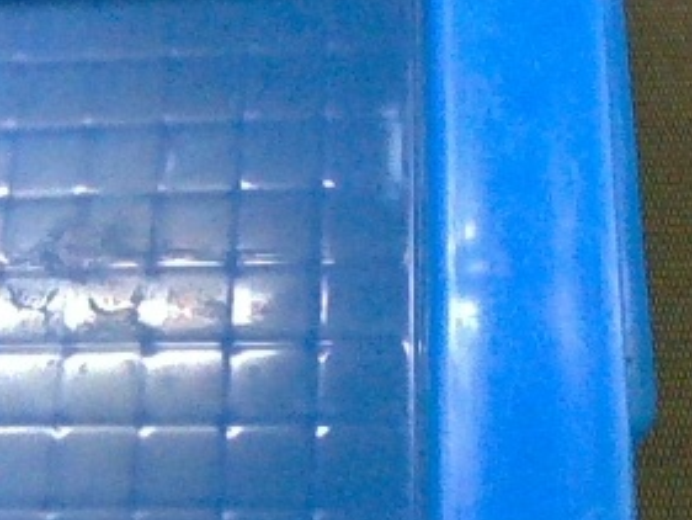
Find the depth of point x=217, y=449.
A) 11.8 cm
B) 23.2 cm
B

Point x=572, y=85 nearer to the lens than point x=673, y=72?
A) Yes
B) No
A

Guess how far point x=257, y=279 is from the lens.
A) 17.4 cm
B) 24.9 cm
B

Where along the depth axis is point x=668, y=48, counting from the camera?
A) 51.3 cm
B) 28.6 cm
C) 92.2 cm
B

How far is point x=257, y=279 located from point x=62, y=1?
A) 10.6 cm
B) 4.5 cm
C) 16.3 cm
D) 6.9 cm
A

